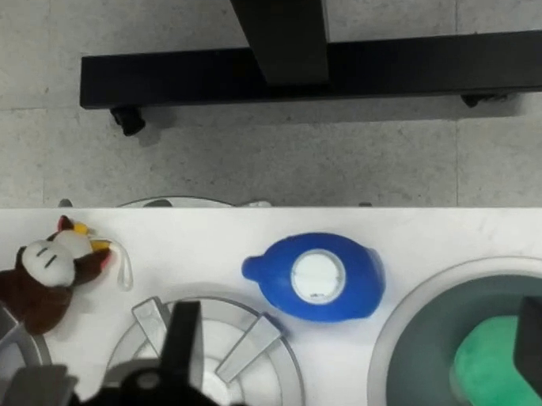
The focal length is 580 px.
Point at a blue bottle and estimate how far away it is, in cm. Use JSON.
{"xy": [315, 278], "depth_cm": 26.4}
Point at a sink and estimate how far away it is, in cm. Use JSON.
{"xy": [420, 386], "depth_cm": 37.3}
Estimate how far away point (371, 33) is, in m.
0.84
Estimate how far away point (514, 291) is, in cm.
36.1
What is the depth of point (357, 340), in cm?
37.4
